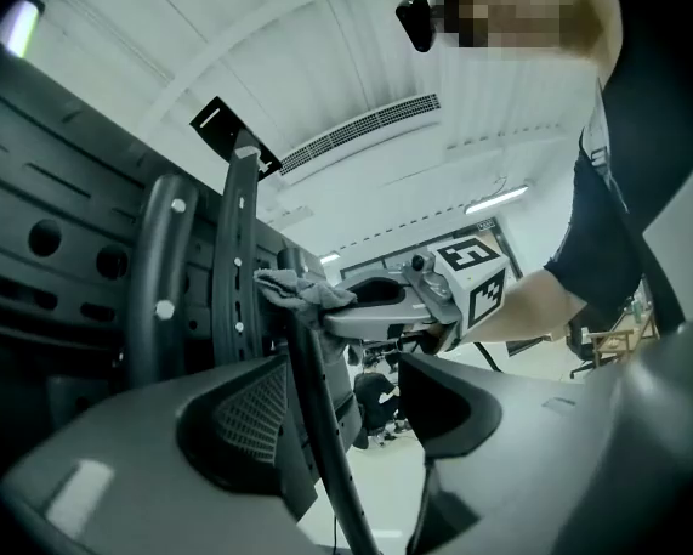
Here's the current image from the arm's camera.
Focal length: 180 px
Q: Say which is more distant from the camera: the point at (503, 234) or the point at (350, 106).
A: The point at (503, 234).
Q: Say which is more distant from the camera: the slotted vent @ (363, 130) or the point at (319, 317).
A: The slotted vent @ (363, 130).
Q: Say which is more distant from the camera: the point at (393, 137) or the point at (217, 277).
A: The point at (393, 137).
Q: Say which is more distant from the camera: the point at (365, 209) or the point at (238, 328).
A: The point at (365, 209).
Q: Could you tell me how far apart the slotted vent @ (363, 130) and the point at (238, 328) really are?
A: 149.8 cm.
